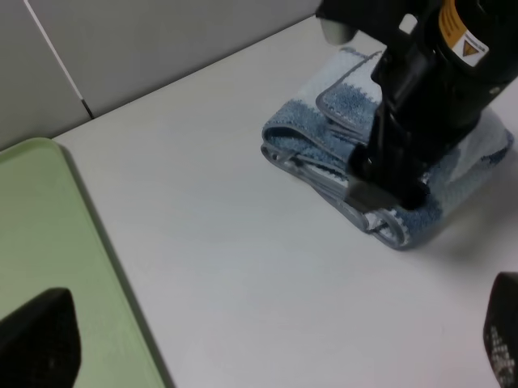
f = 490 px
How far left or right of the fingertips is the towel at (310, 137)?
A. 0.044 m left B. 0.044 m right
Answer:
B
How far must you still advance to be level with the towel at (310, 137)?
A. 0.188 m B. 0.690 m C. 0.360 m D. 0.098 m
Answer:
C
